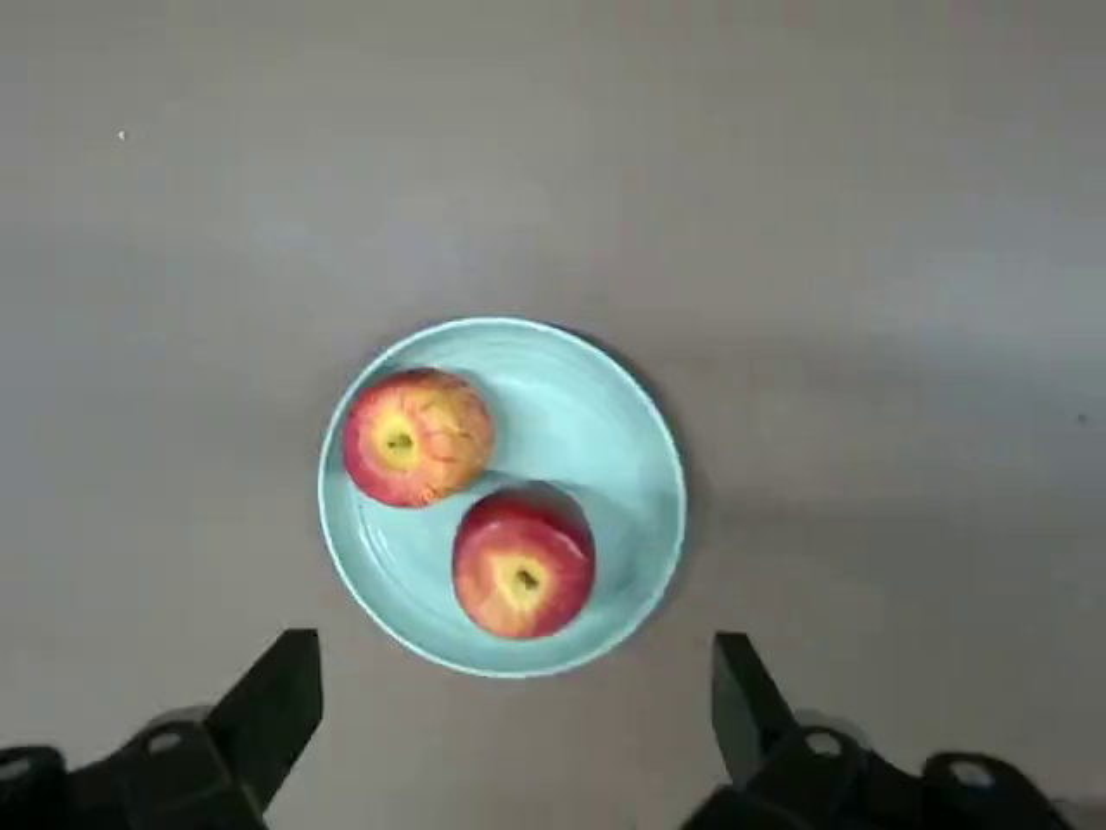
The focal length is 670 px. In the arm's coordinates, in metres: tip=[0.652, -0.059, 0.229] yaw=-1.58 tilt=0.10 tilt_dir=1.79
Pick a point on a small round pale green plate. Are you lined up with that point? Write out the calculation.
Small round pale green plate: pixel (578, 424)
Spot straight below the gripper: (586, 458)
Offset right in the image ≈ -0.005 m
Offset up in the image ≈ 0.019 m
Image right, in the arm's axes = (cos(yaw), sin(yaw)) = (cos(-1.58), sin(-1.58)) = (-0.009, -1.000)
Image up, in the arm's axes = (-sin(yaw), cos(yaw)) = (1.000, -0.009)
Move = offset right * image right + offset up * image up = -0.005 * (-0.009, -1.000) + 0.019 * (1.000, -0.009) = (0.019, 0.005) m
Target = tip + move = (0.652, -0.059) + (0.019, 0.005) = (0.671, -0.054) m
Length of the move = sqrt(0.019^2 + 0.005^2) = 0.01965 m
Lined up (within 0.02 m)? 0.01965 < 0.02, so yes
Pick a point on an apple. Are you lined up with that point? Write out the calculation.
Apple: pixel (420, 433)
Spot straight below the gripper: (586, 458)
Offset right in the image ≈ -0.077 m
Offset up in the image ≈ 0.021 m
Image right, in the arm's axes = (cos(yaw), sin(yaw)) = (cos(-1.58), sin(-1.58)) = (-0.009, -1.000)
Image up, in the arm's axes = (-sin(yaw), cos(yaw)) = (1.000, -0.009)
Move = offset right * image right + offset up * image up = -0.077 * (-0.009, -1.000) + 0.021 * (1.000, -0.009) = (0.022, 0.077) m
Target = tip + move = (0.652, -0.059) + (0.022, 0.077) = (0.674, 0.018) m
Length of the move = sqrt(0.022^2 + 0.077^2) = 0.080 m
Lined up (within 0.02 m)? 0.080 >= 0.02, so no
